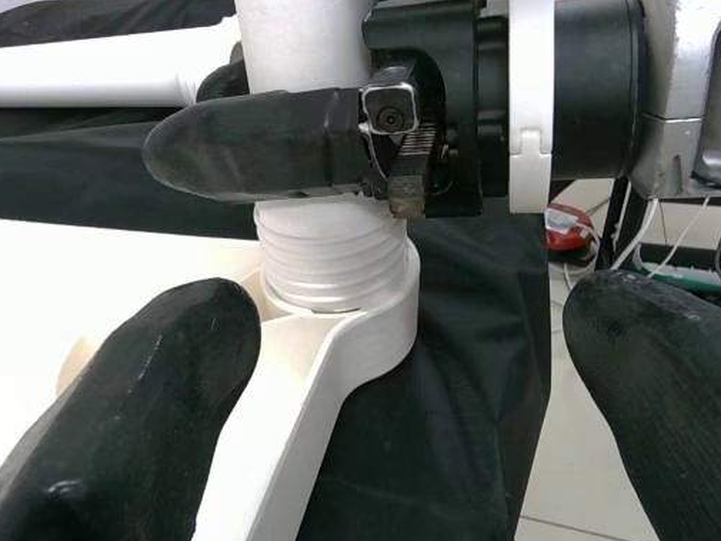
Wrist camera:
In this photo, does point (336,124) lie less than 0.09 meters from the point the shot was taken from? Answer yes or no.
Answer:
No
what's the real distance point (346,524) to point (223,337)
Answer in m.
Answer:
0.111
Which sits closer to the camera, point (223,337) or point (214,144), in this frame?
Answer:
point (223,337)
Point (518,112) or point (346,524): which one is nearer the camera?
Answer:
point (518,112)
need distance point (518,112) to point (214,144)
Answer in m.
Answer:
0.075
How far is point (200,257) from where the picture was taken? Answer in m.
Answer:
0.248
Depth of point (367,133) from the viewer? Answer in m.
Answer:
0.134
